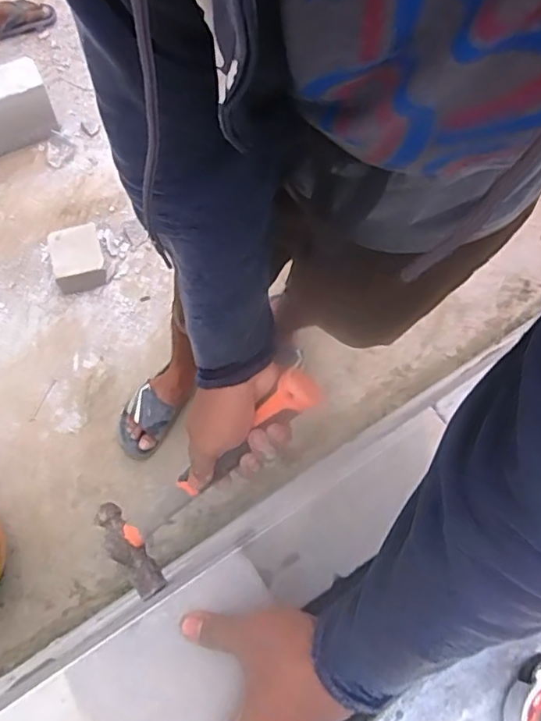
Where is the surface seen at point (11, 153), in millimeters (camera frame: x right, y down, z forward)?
(-734, -590, 1491)

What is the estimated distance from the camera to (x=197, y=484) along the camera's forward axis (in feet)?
1.82

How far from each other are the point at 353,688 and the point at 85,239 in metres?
1.20

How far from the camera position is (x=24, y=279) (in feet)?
4.61

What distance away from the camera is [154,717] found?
1.470 ft

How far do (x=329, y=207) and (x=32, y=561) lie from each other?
3.619 feet

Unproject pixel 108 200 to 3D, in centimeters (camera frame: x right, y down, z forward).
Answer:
(-45.3, -45.0, 151.2)

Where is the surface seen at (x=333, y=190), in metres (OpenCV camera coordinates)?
(0.053, -0.150, 0.487)

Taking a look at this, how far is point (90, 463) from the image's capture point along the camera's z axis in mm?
1320

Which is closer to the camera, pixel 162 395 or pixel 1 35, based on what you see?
pixel 162 395

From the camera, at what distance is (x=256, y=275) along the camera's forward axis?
473 mm

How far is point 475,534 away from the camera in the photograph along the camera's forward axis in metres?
0.32

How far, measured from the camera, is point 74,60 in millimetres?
1606

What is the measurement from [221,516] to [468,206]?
0.96 meters

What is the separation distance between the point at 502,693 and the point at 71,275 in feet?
3.90

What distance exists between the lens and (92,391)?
4.490ft

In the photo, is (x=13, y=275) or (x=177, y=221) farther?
(x=13, y=275)

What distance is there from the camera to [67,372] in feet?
4.51

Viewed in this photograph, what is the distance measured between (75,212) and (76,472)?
69.0cm

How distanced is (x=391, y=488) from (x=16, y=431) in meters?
0.95

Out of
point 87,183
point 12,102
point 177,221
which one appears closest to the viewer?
point 177,221

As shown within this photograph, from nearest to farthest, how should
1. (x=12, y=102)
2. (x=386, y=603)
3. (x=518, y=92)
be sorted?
(x=518, y=92)
(x=386, y=603)
(x=12, y=102)

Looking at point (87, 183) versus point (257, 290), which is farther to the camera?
point (87, 183)
